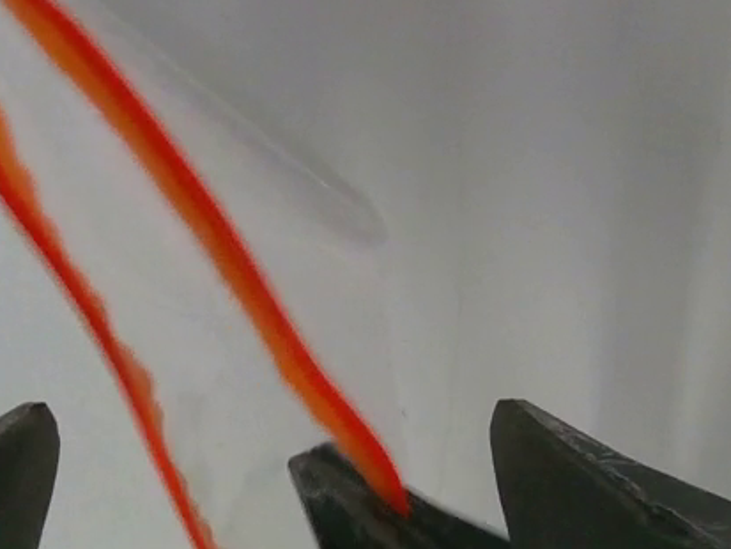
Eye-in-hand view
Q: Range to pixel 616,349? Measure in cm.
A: Estimated at 50.1 centimeters.
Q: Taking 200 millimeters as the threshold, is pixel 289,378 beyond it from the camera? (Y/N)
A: Y
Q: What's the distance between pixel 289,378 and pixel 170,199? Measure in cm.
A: 11.1 centimeters
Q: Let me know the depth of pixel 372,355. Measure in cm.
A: I'd say 42.0 centimeters.
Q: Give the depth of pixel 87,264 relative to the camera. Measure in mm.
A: I'd say 349 millimeters.
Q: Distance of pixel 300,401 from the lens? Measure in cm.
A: Depth: 40.1 centimeters.
